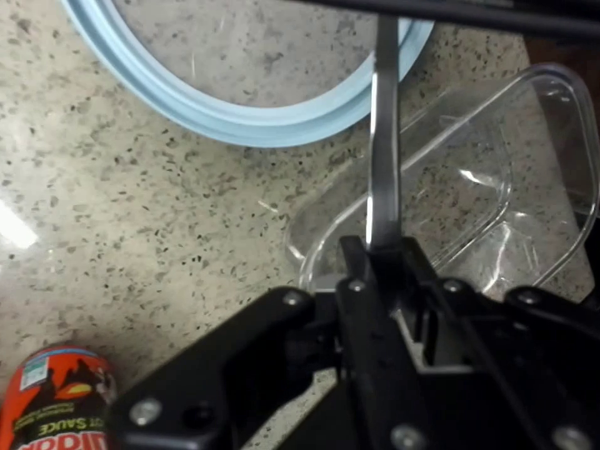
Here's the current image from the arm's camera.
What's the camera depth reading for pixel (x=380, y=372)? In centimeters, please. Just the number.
8.7
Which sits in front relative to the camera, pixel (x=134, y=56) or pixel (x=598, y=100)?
pixel (x=134, y=56)
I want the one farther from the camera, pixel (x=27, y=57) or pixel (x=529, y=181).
pixel (x=529, y=181)
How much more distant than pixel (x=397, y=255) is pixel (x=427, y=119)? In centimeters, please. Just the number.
11.2
